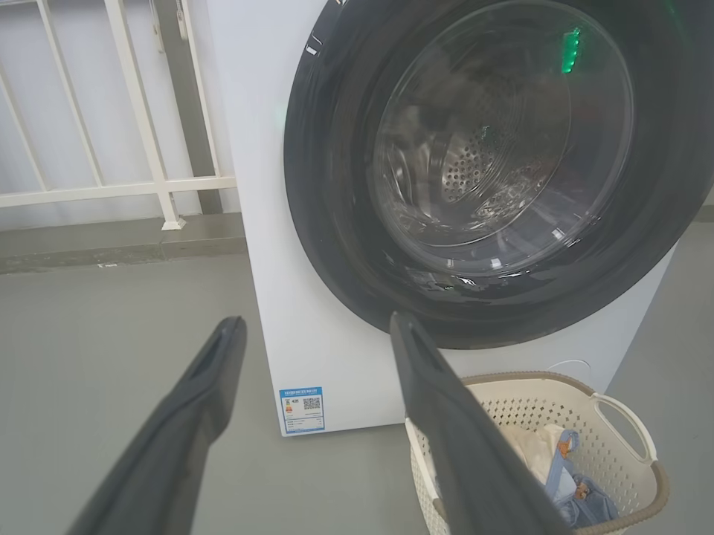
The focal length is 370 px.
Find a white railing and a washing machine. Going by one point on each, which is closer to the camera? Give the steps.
White railing: at (161, 186), depth ≈ 106.1 cm
Washing machine: at (479, 142), depth ≈ 44.5 cm
Depths: 44.5 < 106.1
Closer to the camera: washing machine
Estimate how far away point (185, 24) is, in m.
0.862
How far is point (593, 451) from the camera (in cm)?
49.1
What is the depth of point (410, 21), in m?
0.324
